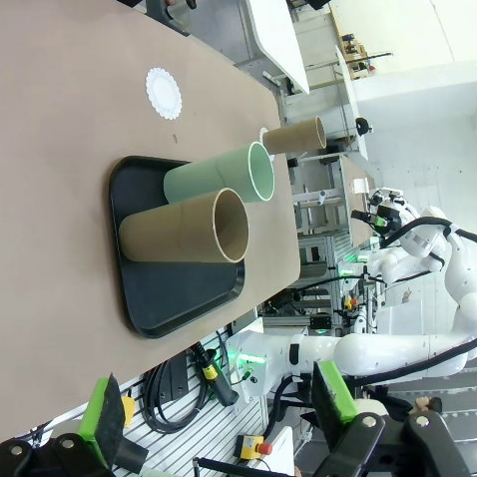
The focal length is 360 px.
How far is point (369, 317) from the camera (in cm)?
272.3
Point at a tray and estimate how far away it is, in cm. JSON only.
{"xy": [165, 294], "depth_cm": 54.8}
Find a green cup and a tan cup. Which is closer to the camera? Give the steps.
Green cup: pixel (242, 170), depth ≈ 47.7 cm
Tan cup: pixel (203, 228), depth ≈ 38.7 cm
Compare the depths: 38.7 < 47.7
Answer: tan cup
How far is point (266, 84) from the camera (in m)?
3.662
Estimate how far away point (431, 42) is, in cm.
378.4
